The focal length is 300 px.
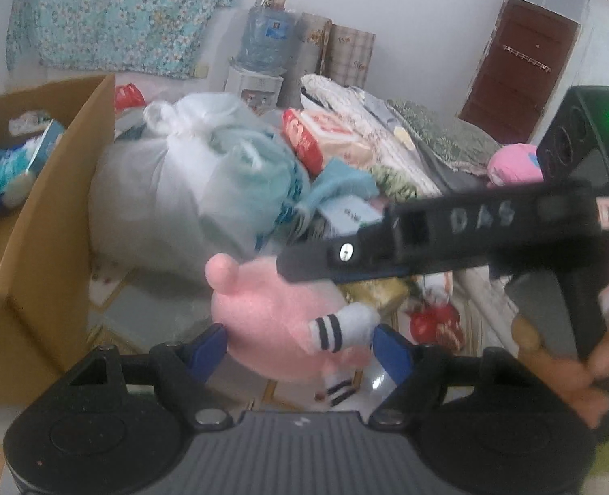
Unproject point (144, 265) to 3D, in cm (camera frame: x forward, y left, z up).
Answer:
(22.7, 13.3, -1.4)

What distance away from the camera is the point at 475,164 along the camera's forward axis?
65.6cm

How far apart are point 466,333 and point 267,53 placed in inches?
65.22

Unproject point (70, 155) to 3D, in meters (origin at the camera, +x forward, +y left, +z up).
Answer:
(0.162, 0.166, 0.068)

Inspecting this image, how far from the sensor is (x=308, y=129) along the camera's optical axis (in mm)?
448

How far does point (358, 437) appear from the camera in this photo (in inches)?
2.12

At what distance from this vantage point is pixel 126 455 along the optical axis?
43mm

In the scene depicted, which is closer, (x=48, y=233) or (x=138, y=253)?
(x=48, y=233)

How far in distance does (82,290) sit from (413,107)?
784 mm

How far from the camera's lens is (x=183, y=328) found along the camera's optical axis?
0.21 metres

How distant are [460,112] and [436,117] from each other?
7.618ft

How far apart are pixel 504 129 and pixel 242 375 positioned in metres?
2.86

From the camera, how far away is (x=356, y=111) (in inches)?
20.05

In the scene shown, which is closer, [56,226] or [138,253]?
[56,226]

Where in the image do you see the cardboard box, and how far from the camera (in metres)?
[50,208], 0.128 metres

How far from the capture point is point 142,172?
8.21 inches

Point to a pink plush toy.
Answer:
[273,326]

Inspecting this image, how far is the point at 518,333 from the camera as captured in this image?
12.9 centimetres

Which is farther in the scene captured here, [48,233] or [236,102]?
[236,102]
